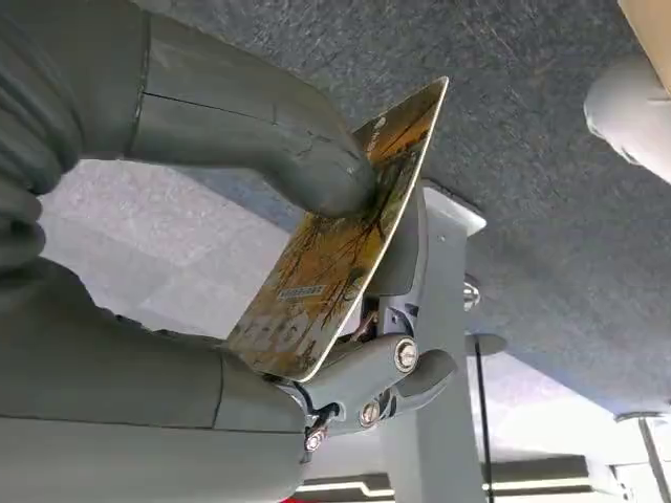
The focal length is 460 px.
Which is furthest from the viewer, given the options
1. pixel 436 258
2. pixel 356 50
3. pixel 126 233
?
pixel 126 233

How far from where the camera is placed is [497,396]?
8.538 ft

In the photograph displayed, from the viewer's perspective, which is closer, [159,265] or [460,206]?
[460,206]

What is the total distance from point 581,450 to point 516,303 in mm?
2652

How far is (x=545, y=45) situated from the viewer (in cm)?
88.6

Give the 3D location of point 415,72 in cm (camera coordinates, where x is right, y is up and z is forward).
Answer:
(17.2, 38.3, 96.6)

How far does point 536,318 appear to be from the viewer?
180.7cm

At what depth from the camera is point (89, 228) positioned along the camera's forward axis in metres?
1.52

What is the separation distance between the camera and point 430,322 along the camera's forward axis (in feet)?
3.62

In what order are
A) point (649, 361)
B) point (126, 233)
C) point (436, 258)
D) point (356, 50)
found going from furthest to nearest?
point (649, 361) → point (126, 233) → point (436, 258) → point (356, 50)

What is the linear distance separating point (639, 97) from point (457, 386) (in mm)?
741

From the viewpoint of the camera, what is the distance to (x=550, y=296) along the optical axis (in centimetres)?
166.0

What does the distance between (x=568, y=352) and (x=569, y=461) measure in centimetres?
222.5

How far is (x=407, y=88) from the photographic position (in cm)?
99.8

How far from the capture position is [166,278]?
1.76 meters

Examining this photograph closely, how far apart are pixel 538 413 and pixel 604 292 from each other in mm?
1525

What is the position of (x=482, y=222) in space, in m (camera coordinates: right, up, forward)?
(0.430, 0.084, 1.307)

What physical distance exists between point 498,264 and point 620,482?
11.391ft

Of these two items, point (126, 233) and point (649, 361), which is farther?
point (649, 361)

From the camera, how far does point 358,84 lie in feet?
3.28

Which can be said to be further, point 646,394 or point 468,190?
point 646,394

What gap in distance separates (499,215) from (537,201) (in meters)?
0.11

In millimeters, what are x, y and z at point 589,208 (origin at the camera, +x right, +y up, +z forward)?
(725, 124, 1259)
